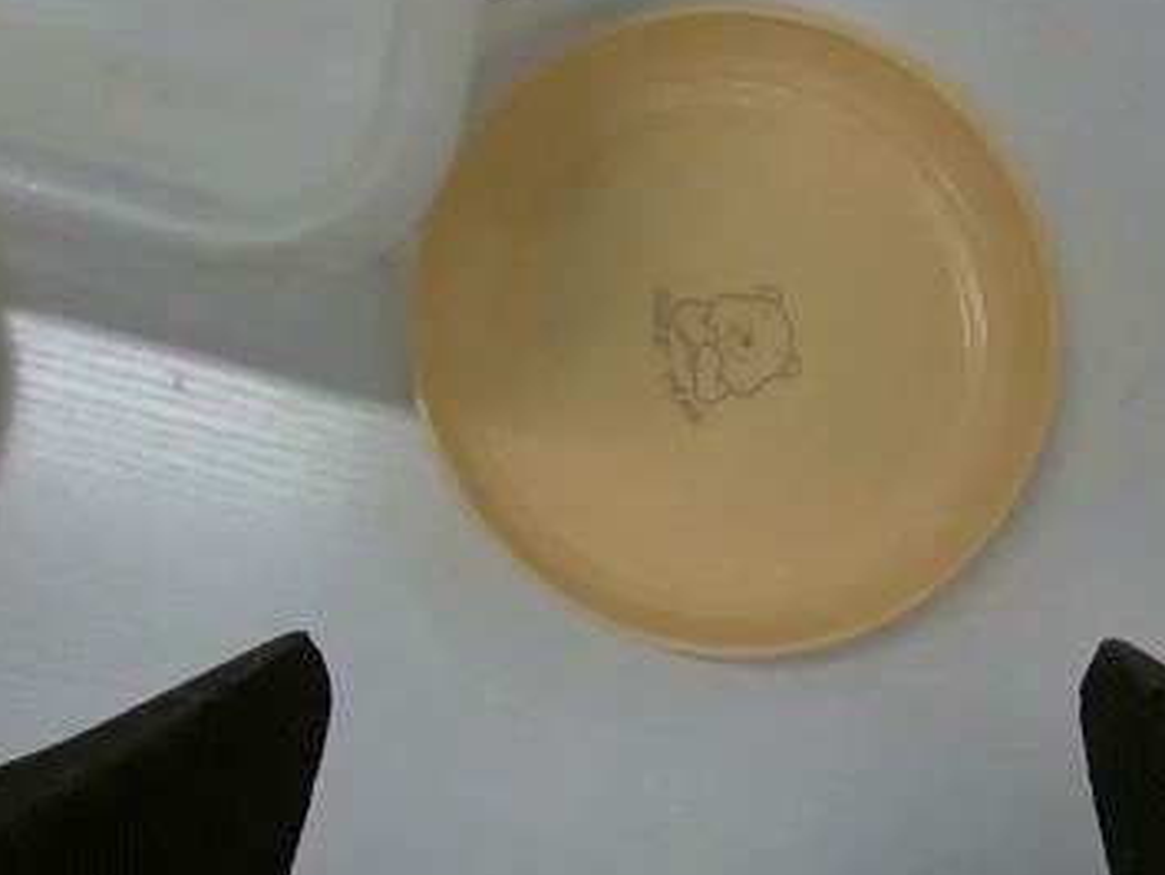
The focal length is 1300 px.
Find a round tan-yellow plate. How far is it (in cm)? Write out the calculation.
Location: (740, 308)
Edge pixels: (542, 72), (932, 593)
Apparent span = sqrt((932 - 542)^2 + (593 - 72)^2) = 651 px
Real span: about 20.1 cm
Depth = focal length * real span / apparent span = 1300 * 20.1 / 651 = 40.1 cm
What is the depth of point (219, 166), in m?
0.393
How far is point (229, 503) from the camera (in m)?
0.390
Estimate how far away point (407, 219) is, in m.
0.302
